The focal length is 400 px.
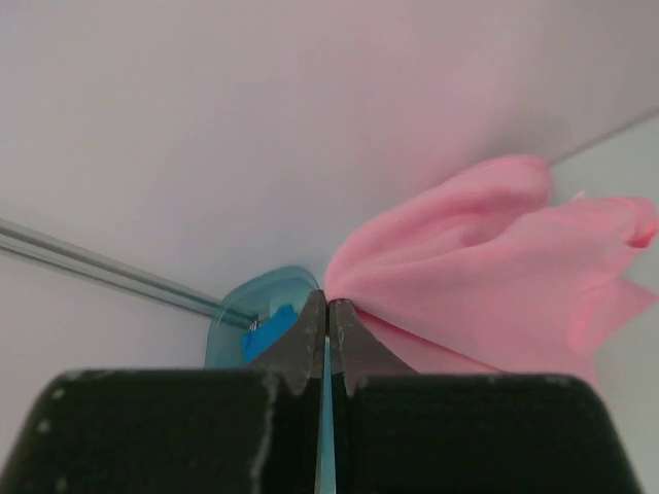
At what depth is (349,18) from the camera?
1.118ft

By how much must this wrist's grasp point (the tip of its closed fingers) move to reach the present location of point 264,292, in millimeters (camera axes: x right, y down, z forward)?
(-118, 56, 552)

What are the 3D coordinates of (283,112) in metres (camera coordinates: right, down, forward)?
(-0.051, -0.142, 0.414)

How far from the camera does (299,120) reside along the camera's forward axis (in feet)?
1.391

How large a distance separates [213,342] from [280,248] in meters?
0.224

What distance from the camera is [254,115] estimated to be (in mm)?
412

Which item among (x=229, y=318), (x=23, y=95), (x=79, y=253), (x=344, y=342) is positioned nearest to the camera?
(x=344, y=342)

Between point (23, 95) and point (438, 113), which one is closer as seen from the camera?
point (23, 95)

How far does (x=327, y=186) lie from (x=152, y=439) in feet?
1.633

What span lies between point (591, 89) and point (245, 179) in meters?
0.406

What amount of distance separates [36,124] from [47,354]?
28.5 centimetres

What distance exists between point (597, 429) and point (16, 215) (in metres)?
0.609

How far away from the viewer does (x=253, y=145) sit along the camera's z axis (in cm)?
44.4

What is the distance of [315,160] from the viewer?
47.5cm

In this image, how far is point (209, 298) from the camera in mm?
716

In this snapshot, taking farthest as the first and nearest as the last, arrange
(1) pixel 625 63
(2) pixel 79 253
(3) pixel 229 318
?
1. (3) pixel 229 318
2. (2) pixel 79 253
3. (1) pixel 625 63

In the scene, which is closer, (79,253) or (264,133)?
(264,133)

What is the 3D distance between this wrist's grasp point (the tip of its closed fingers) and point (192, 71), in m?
0.305

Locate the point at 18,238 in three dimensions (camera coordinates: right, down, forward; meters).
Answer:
(-0.398, -0.015, 0.503)

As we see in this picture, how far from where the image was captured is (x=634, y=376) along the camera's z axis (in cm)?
39.4

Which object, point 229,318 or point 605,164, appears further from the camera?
point 229,318

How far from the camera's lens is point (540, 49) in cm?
39.1

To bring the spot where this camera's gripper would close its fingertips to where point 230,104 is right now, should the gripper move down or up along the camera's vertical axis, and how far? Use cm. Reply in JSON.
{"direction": "up", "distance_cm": 16.2}

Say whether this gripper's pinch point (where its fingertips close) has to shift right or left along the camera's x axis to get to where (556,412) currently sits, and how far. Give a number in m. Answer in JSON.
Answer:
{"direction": "right", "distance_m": 0.020}

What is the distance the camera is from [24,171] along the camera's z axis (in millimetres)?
429

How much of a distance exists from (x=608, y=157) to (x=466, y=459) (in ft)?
1.895

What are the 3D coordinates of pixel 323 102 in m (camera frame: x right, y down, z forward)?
(-0.009, -0.151, 0.410)
